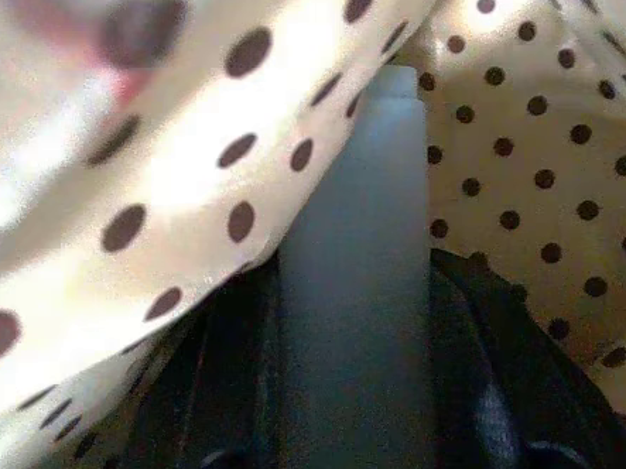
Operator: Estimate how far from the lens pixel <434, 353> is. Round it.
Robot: It's 3 in away.
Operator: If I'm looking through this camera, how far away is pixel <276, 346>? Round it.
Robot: Roughly 3 in from the viewpoint.
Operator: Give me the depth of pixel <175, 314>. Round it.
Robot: Approximately 3 in.
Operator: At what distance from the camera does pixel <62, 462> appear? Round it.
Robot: Depth: 3 in.
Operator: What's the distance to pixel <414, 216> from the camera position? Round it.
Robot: It's 3 in away.
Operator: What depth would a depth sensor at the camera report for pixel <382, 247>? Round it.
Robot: Roughly 3 in from the viewpoint.
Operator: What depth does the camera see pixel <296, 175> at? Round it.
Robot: It's roughly 3 in from the lens.
